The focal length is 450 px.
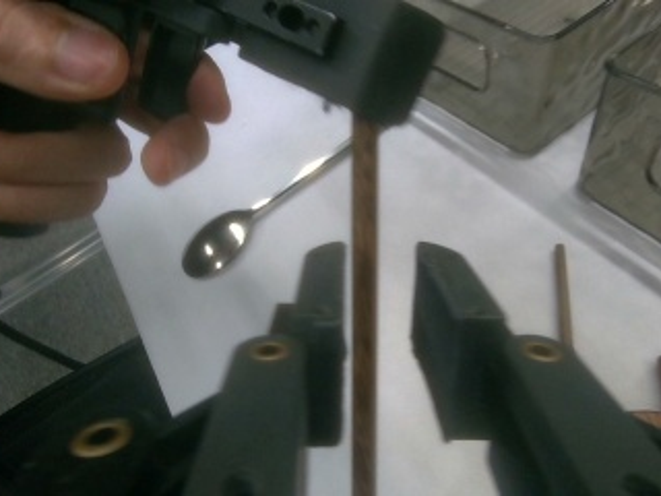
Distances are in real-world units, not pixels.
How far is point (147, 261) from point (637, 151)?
27.1 cm

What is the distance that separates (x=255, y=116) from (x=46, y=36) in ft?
0.774

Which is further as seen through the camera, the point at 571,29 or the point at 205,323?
the point at 205,323

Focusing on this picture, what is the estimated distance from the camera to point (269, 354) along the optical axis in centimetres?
7.4

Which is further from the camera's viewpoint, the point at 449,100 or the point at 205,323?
the point at 449,100

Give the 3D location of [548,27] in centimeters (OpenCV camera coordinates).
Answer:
(16.4, -16.5, 33.1)

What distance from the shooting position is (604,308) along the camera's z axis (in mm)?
203

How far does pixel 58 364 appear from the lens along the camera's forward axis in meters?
1.050

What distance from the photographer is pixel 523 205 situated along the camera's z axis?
246 millimetres

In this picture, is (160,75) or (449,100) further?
(449,100)

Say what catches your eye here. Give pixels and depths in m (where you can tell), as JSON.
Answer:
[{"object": "metal spoon", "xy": [217, 242], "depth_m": 0.276}, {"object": "stick", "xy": [364, 187]}]

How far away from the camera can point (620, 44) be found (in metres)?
0.237

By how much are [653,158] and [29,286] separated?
140.2 centimetres

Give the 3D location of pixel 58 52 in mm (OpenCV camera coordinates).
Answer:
(-71, -51, 117)

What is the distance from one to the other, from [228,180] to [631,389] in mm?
256

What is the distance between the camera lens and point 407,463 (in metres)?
0.184

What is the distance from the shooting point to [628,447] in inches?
1.95

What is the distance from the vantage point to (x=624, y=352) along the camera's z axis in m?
0.190
